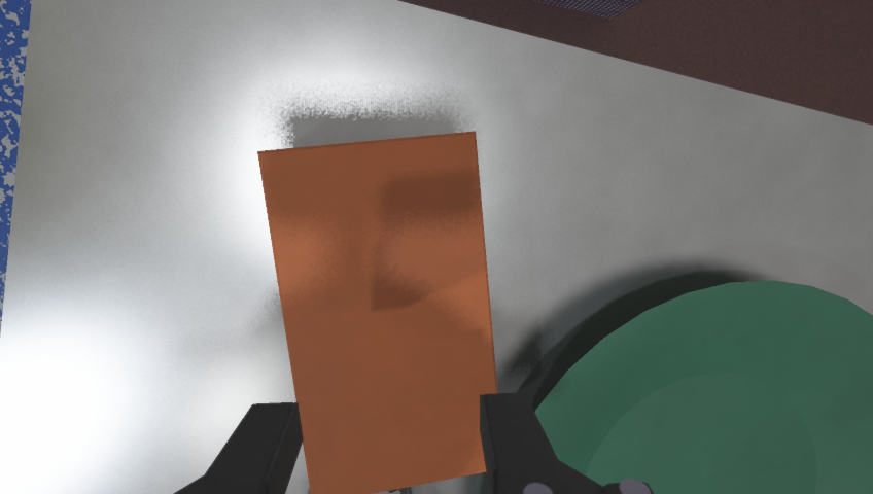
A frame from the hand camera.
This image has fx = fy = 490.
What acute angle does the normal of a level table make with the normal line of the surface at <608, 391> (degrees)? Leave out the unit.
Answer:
23
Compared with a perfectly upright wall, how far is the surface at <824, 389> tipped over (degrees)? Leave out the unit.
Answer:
68
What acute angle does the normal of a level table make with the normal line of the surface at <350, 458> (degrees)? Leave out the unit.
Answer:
0
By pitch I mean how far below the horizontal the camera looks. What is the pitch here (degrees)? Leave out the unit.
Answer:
78
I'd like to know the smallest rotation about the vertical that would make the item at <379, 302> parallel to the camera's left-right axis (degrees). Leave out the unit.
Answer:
84
